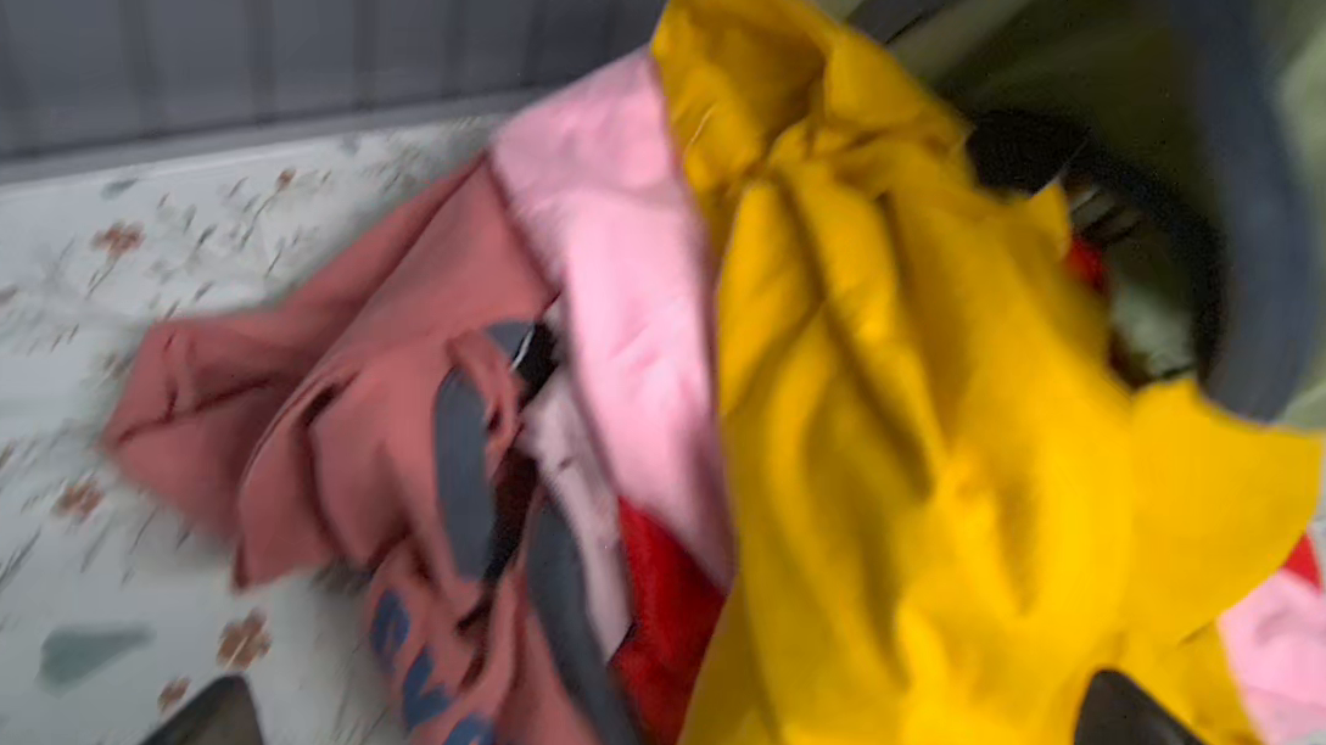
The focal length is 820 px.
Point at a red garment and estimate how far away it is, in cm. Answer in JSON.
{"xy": [676, 599], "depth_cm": 26.8}
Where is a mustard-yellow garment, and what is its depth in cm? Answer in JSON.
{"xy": [1000, 522], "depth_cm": 20.3}
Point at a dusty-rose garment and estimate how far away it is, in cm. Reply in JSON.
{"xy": [294, 492], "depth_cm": 26.8}
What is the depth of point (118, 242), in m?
0.372
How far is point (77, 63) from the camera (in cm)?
40.3
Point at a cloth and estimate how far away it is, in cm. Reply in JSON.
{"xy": [586, 157], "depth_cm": 33.9}
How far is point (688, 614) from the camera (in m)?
0.267
